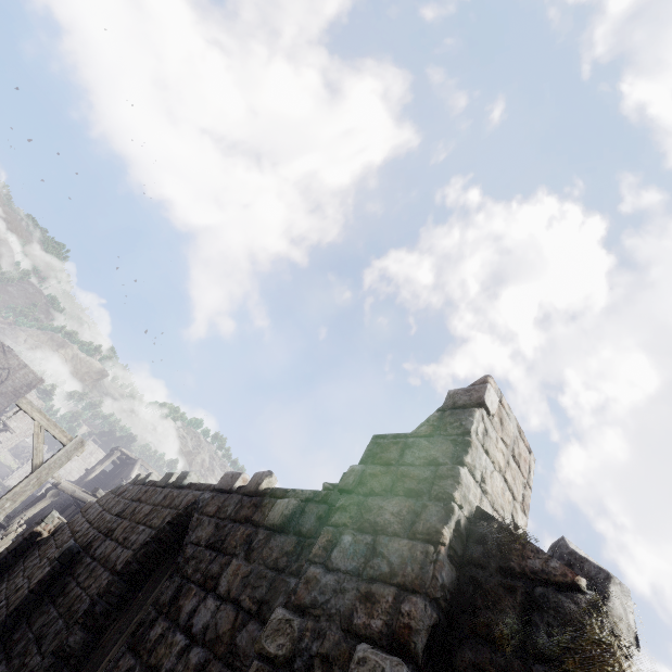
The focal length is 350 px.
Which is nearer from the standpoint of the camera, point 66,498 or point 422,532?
point 422,532

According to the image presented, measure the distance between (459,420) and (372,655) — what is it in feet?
6.73

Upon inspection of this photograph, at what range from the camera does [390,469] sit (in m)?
3.53

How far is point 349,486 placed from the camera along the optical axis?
11.8 ft

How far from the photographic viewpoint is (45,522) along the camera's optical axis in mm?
11277

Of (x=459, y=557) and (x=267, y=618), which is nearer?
(x=459, y=557)

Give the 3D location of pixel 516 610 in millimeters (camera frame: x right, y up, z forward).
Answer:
(1164, -1784, 2212)

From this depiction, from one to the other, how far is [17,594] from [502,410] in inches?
409

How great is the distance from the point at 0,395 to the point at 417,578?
48.8 metres

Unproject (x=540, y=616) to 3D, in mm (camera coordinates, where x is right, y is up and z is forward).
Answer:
(1264, -1745, 2120)

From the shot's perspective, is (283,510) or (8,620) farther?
(8,620)

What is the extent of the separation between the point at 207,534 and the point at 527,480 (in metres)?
4.47

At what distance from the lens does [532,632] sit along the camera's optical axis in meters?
2.08

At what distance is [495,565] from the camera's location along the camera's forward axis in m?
2.51

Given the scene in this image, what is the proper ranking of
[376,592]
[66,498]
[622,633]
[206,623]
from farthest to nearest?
1. [66,498]
2. [206,623]
3. [376,592]
4. [622,633]

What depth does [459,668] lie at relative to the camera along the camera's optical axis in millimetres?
2146

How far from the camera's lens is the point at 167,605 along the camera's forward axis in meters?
4.43

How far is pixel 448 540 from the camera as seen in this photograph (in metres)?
2.63

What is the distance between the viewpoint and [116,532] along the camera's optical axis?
7492mm

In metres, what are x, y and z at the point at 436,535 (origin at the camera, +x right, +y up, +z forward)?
(0.78, -1.55, 2.64)

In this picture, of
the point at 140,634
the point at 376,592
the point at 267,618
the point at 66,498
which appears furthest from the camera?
the point at 66,498

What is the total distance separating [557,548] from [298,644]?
6.78ft

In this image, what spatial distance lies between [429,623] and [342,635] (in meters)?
0.63
